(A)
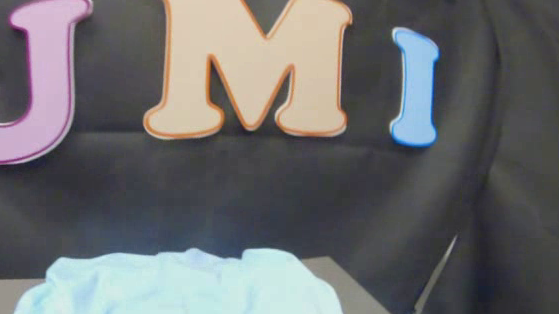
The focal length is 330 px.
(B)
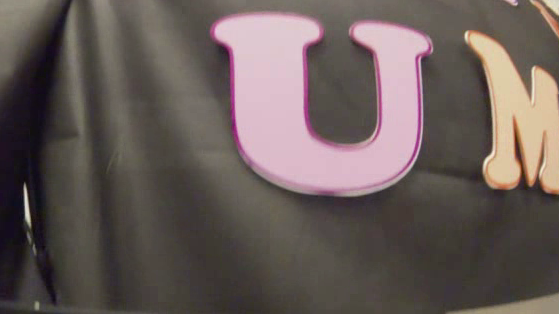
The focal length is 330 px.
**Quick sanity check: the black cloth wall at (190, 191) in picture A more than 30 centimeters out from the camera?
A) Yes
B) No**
A)

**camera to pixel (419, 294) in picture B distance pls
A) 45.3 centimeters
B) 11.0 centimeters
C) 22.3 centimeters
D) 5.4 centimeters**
A)

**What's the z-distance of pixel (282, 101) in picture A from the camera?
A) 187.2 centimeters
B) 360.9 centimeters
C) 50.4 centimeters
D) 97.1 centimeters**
C)

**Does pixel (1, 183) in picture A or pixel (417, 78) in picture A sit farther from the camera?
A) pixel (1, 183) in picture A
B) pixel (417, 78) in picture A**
B)

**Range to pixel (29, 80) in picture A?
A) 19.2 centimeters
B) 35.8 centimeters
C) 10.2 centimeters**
B)

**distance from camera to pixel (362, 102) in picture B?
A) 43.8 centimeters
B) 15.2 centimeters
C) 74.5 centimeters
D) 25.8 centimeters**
A)

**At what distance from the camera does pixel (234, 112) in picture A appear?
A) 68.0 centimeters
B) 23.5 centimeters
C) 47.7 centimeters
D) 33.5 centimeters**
C)

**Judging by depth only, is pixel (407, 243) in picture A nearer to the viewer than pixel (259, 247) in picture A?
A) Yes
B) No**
B)

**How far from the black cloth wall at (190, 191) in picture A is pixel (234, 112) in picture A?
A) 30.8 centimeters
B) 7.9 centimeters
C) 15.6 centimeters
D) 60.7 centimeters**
C)

